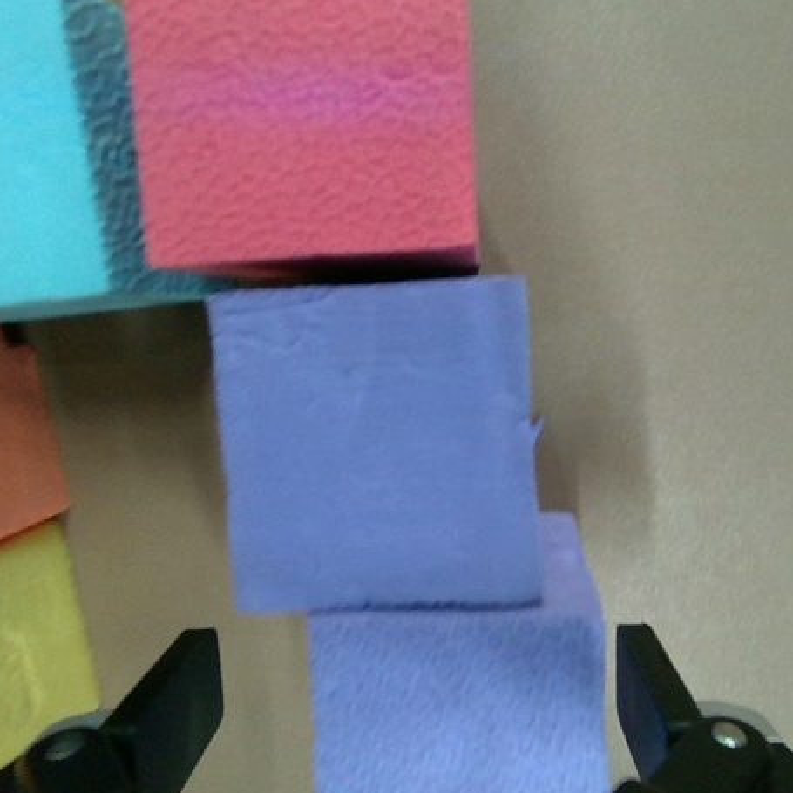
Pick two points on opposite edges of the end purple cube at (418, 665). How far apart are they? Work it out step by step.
Actual size: about 5.4 cm
Opposite edges: (311, 670), (603, 659)
Size in pixels = sqrt((603 - 311)^2 + (670 - 659)^2) = 292 px
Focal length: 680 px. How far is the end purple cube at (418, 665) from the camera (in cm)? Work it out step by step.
Distance = focal length * actual size / size in pixels = 680 * 5.4 / 292 = 12.6 cm
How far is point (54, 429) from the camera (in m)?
0.184
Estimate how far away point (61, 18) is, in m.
0.115
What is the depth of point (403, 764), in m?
0.126
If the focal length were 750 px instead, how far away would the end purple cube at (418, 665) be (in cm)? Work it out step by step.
Distance = focal length * actual size / size in pixels = 750 * 5.4 / 292 = 13.9 cm
